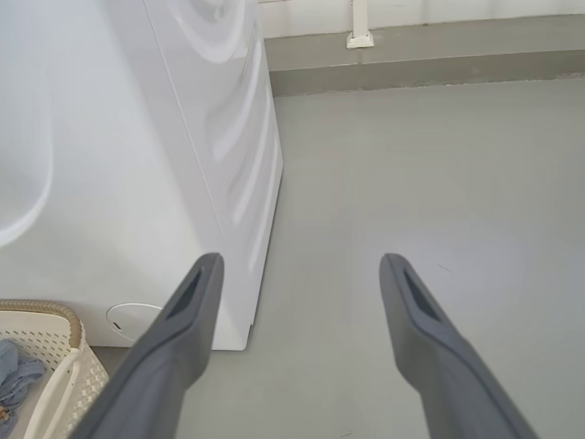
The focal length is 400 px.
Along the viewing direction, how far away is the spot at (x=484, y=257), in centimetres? Maybe 56.1 cm.
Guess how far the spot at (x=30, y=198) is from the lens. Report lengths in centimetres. That's 34.9 cm.
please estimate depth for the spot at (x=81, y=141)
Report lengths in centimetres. The depth is 28.8 cm.
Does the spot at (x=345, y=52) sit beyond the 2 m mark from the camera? no
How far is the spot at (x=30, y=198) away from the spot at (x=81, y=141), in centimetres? That's roughly 10.7 cm.
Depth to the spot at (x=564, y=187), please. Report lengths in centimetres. The depth is 63.8 cm.
